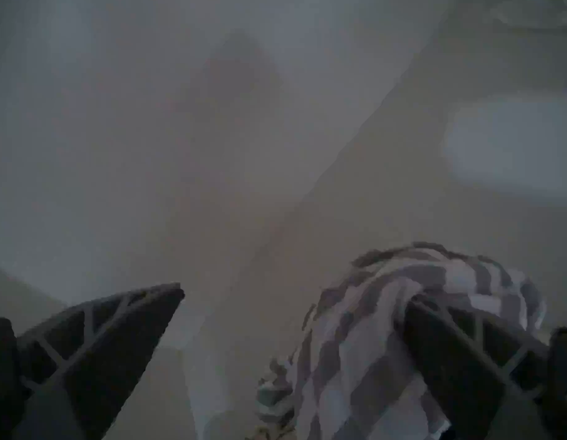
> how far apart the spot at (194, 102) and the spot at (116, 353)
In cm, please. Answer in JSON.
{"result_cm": 39.4}
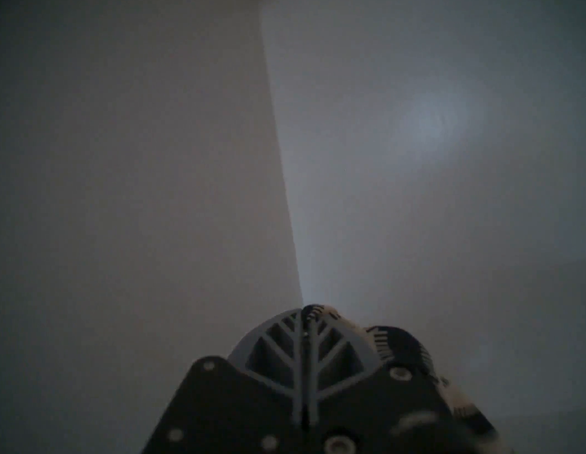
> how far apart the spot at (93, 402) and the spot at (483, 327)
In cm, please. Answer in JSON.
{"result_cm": 49.2}
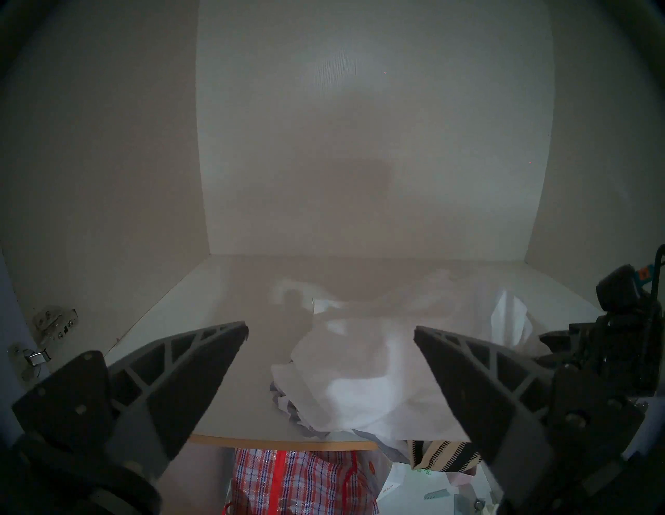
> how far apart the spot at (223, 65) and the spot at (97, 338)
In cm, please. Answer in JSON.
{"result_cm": 62.2}
